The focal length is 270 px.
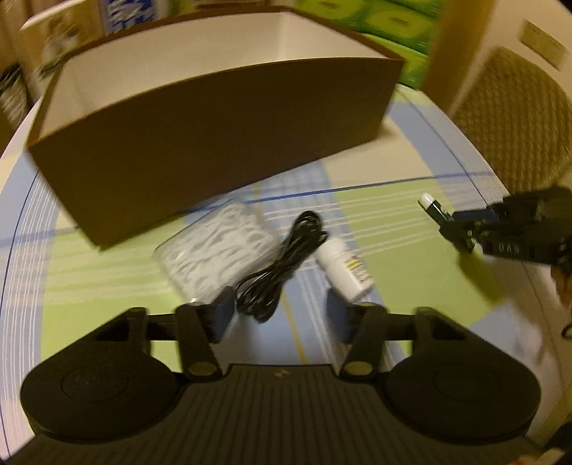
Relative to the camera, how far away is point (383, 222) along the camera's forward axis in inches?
9.48

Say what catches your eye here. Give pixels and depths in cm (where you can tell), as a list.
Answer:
- brown box [214,142]: 18.4 cm
- coiled black cable [282,264]
- dark green tube [433,205]: 24.5 cm
- small white bottle [346,271]: 18.1 cm

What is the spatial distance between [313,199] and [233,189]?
0.075 metres

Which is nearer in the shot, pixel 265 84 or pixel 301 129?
pixel 265 84

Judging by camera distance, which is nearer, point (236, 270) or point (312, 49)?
point (236, 270)

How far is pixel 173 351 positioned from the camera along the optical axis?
0.158 meters

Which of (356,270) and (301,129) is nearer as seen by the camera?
(356,270)

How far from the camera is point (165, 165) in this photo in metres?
0.175

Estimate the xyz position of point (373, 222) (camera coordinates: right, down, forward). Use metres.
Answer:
(0.087, -0.005, 0.239)

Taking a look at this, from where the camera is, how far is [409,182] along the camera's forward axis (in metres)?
0.276

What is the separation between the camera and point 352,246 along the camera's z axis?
0.223 meters

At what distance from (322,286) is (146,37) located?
36.9 centimetres

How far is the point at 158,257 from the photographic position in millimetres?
174

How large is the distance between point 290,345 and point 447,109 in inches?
39.76

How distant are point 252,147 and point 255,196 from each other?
0.049 metres

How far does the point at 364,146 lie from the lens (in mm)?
301

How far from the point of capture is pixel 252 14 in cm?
30.5

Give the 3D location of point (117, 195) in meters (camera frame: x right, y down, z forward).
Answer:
(-0.119, -0.024, 0.166)
